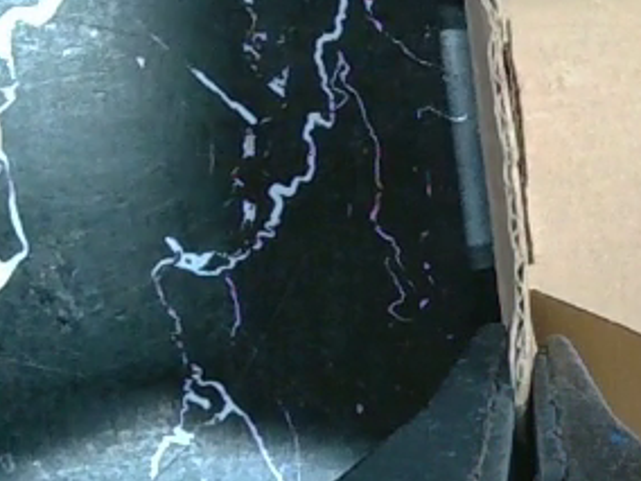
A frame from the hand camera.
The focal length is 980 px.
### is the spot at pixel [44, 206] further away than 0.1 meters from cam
yes

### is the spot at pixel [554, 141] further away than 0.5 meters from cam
no

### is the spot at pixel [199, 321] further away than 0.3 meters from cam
no

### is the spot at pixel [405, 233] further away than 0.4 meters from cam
no

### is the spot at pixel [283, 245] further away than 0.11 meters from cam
yes

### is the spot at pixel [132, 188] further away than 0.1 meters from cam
yes

